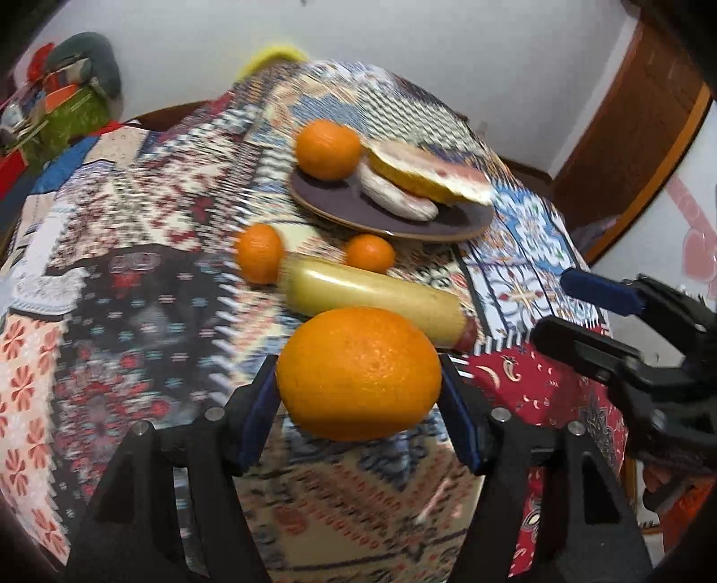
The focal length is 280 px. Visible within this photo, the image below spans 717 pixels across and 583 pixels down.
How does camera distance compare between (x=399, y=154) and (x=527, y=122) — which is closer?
(x=399, y=154)

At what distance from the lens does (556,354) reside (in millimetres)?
96

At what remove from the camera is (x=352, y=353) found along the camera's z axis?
0.085 m

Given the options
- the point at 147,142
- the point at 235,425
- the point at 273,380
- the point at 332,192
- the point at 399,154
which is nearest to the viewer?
the point at 235,425

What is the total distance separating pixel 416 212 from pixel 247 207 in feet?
0.437

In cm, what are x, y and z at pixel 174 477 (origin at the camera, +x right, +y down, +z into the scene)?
(-9.0, 9.2, 8.8)

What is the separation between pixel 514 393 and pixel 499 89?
1797mm

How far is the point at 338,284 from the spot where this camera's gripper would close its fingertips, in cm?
4.2

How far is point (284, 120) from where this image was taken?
1.101 feet

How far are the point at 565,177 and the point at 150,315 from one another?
8.050 ft

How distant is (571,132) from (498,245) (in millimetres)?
2262

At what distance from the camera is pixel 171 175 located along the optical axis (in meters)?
0.194

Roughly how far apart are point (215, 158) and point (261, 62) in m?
1.203

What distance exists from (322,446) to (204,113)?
0.568 metres

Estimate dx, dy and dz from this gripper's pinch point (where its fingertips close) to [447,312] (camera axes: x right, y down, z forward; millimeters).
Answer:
(50, -22, 20)

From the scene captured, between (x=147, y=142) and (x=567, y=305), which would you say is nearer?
(x=567, y=305)

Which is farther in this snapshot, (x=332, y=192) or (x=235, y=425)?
(x=332, y=192)

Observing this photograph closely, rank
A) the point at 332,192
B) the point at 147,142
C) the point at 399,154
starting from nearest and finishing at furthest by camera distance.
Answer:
the point at 399,154 → the point at 332,192 → the point at 147,142

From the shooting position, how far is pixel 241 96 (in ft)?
1.316

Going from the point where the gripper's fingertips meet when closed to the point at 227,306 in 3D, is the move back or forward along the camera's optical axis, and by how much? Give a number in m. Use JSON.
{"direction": "forward", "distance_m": 0.022}

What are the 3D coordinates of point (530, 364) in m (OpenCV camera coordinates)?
(0.125, 0.055, 0.168)

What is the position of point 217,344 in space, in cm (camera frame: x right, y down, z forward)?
(-8.0, 3.1, 13.8)

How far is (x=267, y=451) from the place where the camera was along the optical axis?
11.2cm

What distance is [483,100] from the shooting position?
1.256 meters

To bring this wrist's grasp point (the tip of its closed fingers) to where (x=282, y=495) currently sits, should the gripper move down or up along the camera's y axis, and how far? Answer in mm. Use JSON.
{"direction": "down", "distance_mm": 61}

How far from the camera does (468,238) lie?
18.7 cm

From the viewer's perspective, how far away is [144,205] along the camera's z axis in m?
0.166
